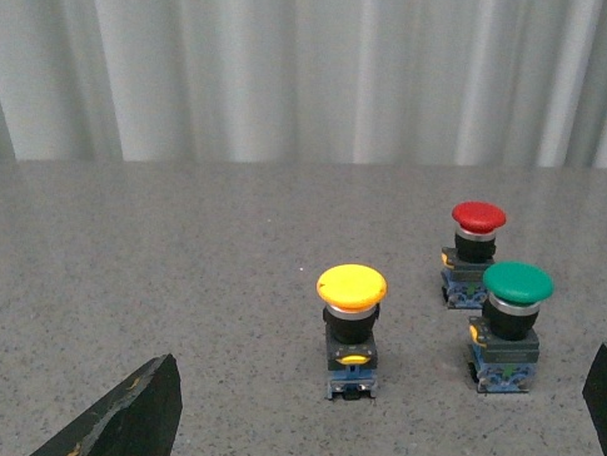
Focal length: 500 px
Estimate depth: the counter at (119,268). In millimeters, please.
439mm.
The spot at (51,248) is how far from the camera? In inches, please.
19in.
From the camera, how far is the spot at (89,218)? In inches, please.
21in.
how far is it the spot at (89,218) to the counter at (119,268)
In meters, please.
0.12m.
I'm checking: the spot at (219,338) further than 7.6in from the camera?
Yes.
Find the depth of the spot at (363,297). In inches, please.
11in.
